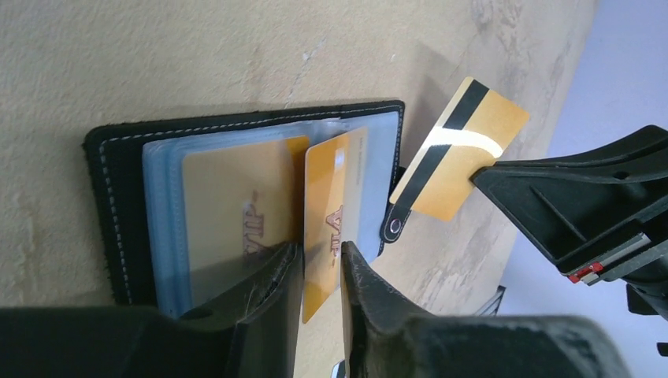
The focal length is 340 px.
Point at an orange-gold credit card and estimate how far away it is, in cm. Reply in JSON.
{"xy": [479, 125], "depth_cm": 19.9}
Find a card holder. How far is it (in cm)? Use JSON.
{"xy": [114, 142], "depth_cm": 9.0}
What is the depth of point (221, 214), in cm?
12.2
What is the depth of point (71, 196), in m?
0.09
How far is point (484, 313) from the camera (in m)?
0.64
